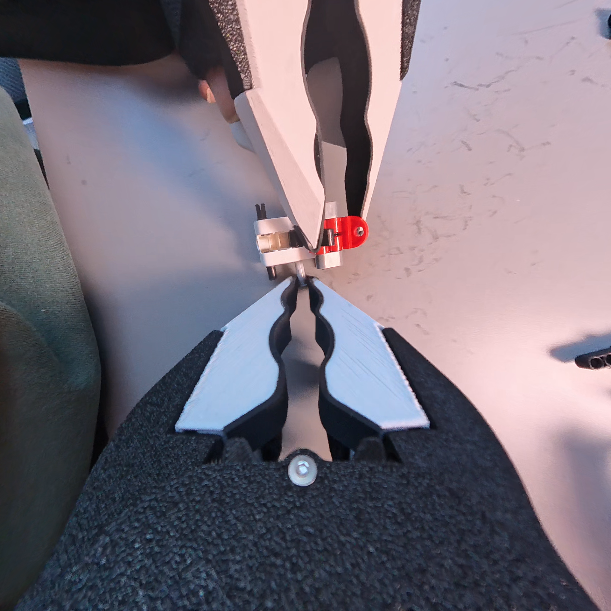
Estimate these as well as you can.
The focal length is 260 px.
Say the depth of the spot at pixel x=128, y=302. 15.9cm
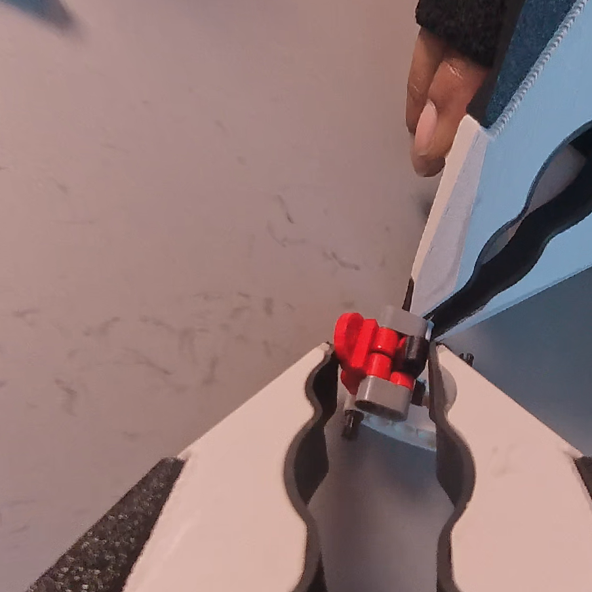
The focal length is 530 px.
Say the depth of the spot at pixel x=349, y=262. 18.6cm
